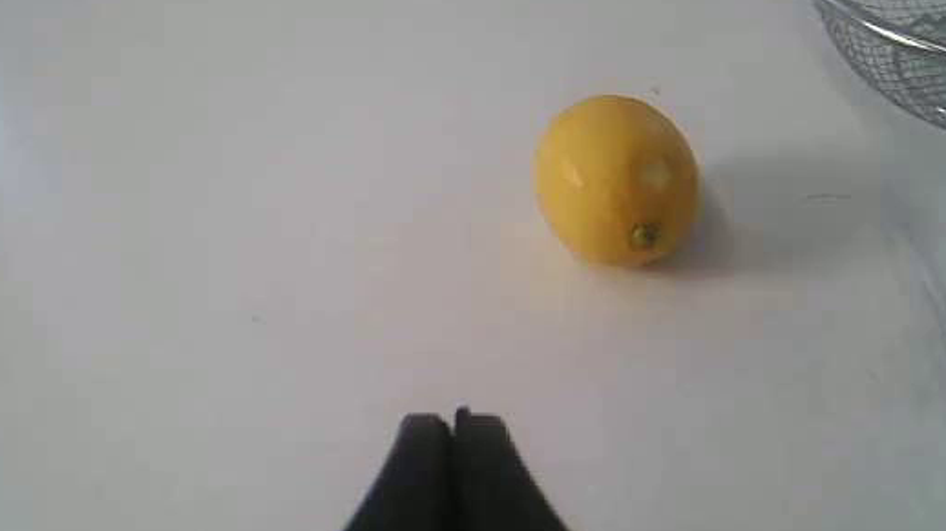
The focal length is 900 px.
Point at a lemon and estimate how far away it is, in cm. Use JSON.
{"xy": [614, 163], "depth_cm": 28.4}
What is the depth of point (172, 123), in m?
0.427
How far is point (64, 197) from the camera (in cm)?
39.1
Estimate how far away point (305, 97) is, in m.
0.431
